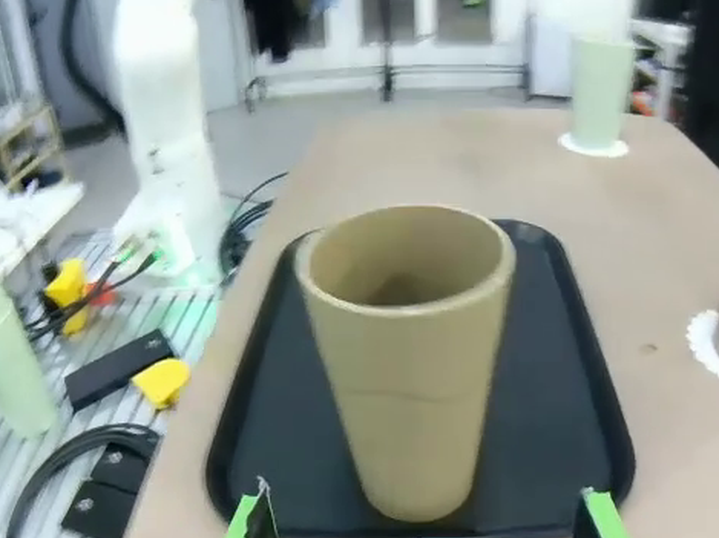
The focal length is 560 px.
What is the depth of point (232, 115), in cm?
360.4
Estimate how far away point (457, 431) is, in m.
0.25
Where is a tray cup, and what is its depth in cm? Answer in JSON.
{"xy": [408, 353], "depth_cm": 20.7}
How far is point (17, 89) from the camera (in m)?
2.61
